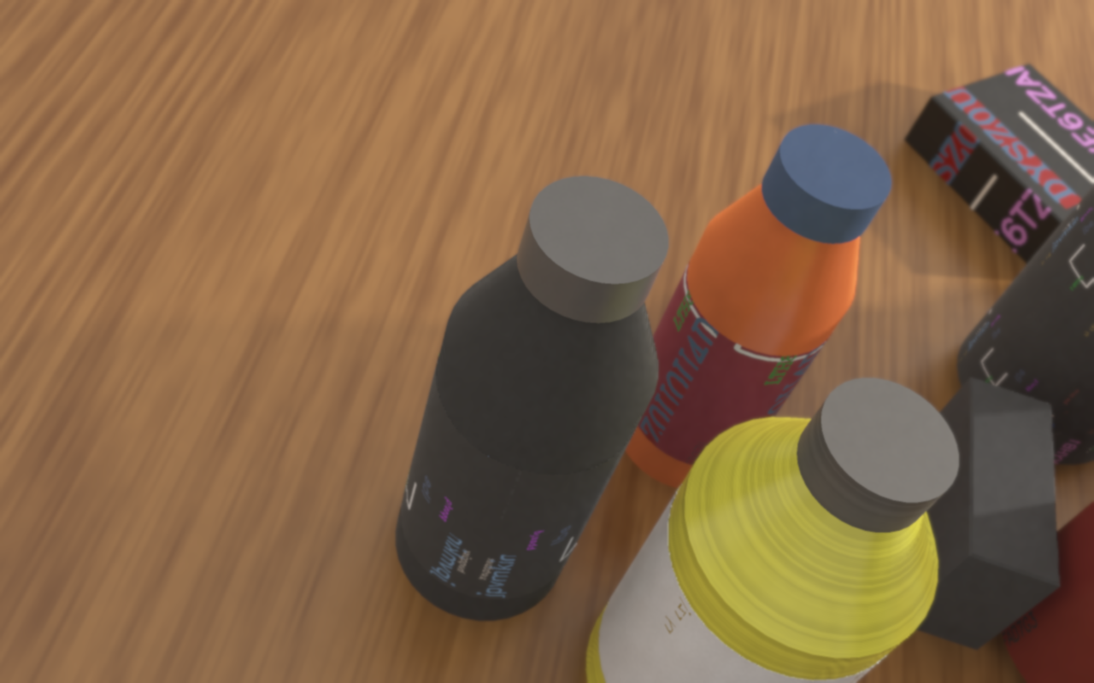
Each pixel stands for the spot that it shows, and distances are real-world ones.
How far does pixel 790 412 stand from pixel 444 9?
0.757 ft

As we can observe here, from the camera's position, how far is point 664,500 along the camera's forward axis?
0.375 metres

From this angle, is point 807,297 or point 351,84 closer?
point 807,297

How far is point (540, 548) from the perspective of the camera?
304mm

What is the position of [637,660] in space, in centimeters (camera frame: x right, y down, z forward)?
(2.3, 8.1, 29.7)

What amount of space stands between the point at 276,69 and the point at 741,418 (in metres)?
0.235

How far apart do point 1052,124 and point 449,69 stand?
26.0 centimetres

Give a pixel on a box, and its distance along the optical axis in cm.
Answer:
(1009,153), 48.3 cm

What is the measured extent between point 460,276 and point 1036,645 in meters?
0.221

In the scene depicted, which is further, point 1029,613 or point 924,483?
point 1029,613

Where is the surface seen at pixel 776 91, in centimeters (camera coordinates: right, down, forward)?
(10.2, -11.1, 51.8)

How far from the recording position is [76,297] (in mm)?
372

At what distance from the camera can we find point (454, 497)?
292 millimetres

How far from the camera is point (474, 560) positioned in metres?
0.308

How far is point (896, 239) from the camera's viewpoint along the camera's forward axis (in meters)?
0.476

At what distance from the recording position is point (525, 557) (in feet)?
1.003

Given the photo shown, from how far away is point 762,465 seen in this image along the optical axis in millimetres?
256

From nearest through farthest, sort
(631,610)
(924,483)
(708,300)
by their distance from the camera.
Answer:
(924,483), (631,610), (708,300)
